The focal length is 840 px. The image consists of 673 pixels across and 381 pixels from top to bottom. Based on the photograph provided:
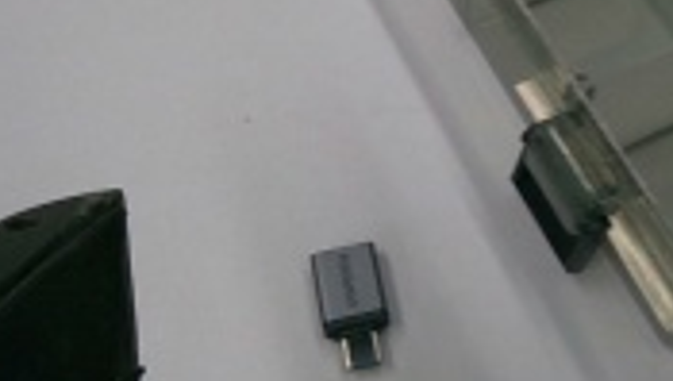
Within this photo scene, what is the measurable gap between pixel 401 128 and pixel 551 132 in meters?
0.050

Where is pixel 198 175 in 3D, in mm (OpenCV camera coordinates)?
(-32, -4, 208)

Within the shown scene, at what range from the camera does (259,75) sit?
21.8 centimetres

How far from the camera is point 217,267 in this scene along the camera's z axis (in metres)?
0.197

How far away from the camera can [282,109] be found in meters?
0.213

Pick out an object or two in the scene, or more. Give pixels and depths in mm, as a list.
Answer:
- adapter [351,302]: 182 mm

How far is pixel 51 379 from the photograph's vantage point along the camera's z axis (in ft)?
0.257

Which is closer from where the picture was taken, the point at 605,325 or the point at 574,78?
the point at 574,78

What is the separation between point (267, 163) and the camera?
20.7 centimetres

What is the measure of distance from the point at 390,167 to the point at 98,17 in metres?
0.091

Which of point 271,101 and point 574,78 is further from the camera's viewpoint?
point 271,101

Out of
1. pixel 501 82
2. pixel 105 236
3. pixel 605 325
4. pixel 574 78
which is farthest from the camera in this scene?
pixel 501 82

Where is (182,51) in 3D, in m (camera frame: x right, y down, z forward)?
(-0.039, -0.036, 0.224)

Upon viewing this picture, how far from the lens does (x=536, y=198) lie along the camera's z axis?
0.182m

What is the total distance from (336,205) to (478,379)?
0.052 meters

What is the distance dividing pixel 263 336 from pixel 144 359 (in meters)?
0.026

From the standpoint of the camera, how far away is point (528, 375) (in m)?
0.178

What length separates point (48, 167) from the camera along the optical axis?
21.5cm
